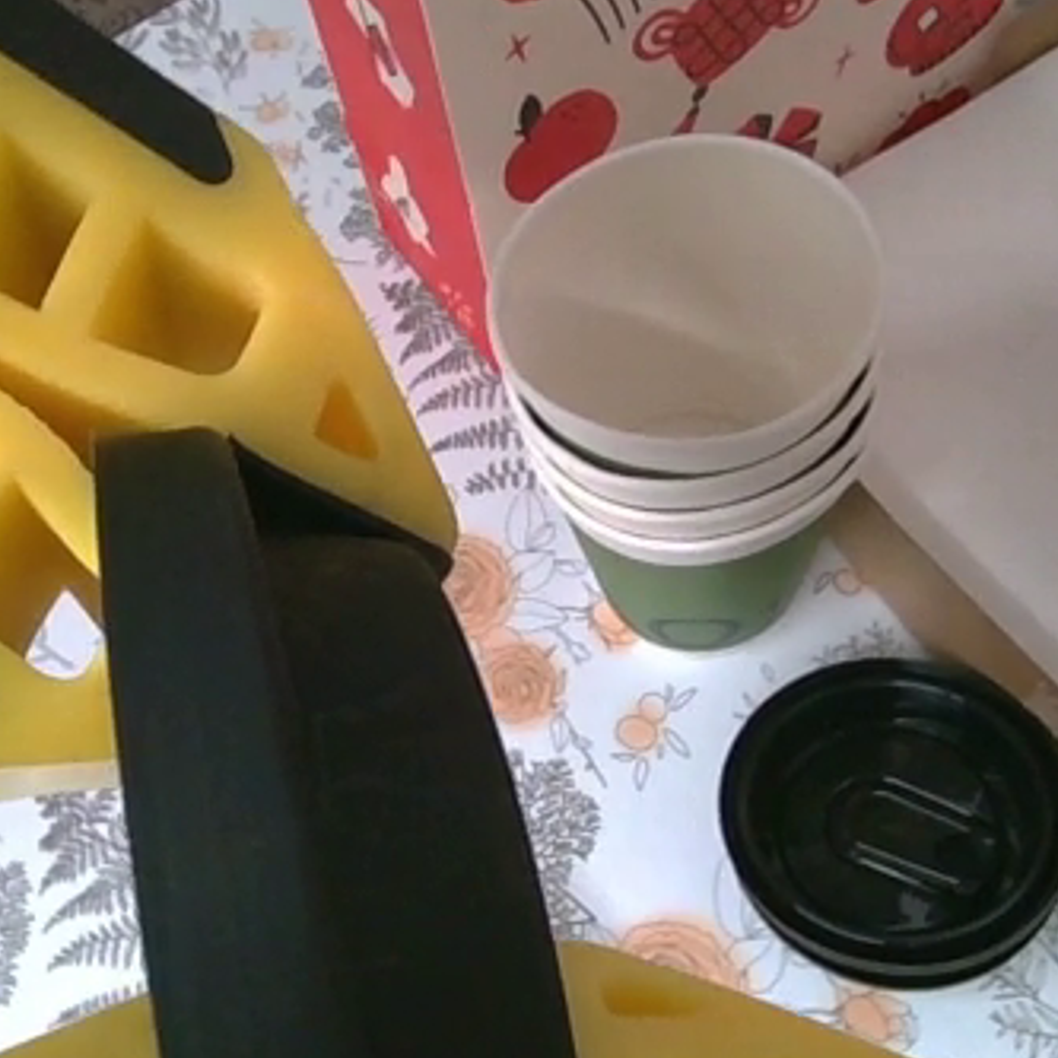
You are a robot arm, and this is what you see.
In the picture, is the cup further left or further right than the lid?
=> Left.
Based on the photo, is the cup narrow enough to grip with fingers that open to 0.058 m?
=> No.
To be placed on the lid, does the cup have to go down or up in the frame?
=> Down.
